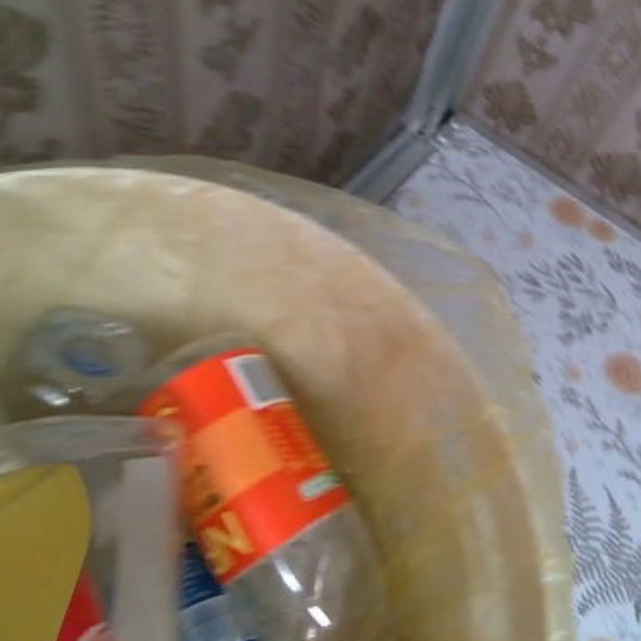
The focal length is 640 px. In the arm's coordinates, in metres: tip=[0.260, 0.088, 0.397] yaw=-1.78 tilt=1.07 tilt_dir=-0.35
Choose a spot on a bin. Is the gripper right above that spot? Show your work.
Bin: pixel (391, 334)
Going straight down, the gripper lands at: (292, 608)
Error right in the image ≈ 0.025 m
Error up in the image ≈ 0.085 m
Image right, in the arm's axes = (cos(yaw), sin(yaw)) = (cos(-1.78), sin(-1.78)) = (-0.208, -0.978)
Image up, in the arm's axes = (-sin(yaw), cos(yaw)) = (0.978, -0.208)
Move = error right · image right + error up · image up = 0.025 · (-0.208, -0.978) + 0.085 · (0.978, -0.208) = (0.078, -0.042) m
Target = tip + move = (0.260, 0.088) + (0.078, -0.042) = (0.338, 0.046) m
Distance to move = √(0.078² + (-0.042)²) = 0.089 m
Lined up (within 0.02 m)? 0.089 ≥ 0.02, so no
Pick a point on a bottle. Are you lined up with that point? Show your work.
Bottle: pixel (278, 527)
Going straight down, the gripper lands at: (292, 608)
Error right in the image ≈ -0.007 m
Error up in the image ≈ 0.025 m
Image right, in the arm's axes = (cos(yaw), sin(yaw)) = (cos(-1.78), sin(-1.78)) = (-0.208, -0.978)
Image up, in the arm's axes = (-sin(yaw), cos(yaw)) = (0.978, -0.208)
Move = error right · image right + error up · image up = -0.007 · (-0.208, -0.978) + 0.025 · (0.978, -0.208) = (0.026, 0.002) m
Target = tip + move = (0.260, 0.088) + (0.026, 0.002) = (0.286, 0.090) m
Distance to move = √(0.026² + 0.002²) = 0.026 m
Lined up (within 0.02 m)? 0.026 ≥ 0.02, so no
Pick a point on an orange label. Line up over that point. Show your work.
Orange label: pixel (260, 481)
Going straight down, the gripper lands at: (292, 608)
Error right in the image ≈ -0.016 m
Error up in the image ≈ 0.041 m
Image right, in the arm's axes = (cos(yaw), sin(yaw)) = (cos(-1.78), sin(-1.78)) = (-0.208, -0.978)
Image up, in the arm's axes = (-sin(yaw), cos(yaw)) = (0.978, -0.208)
Move = error right · image right + error up · image up = -0.016 · (-0.208, -0.978) + 0.041 · (0.978, -0.208) = (0.043, 0.007) m
Target = tip + move = (0.260, 0.088) + (0.043, 0.007) = (0.303, 0.095) m
Distance to move = √(0.043² + 0.007²) = 0.044 m
Lined up already (within 0.02 m)? 0.044 ≥ 0.02, so no
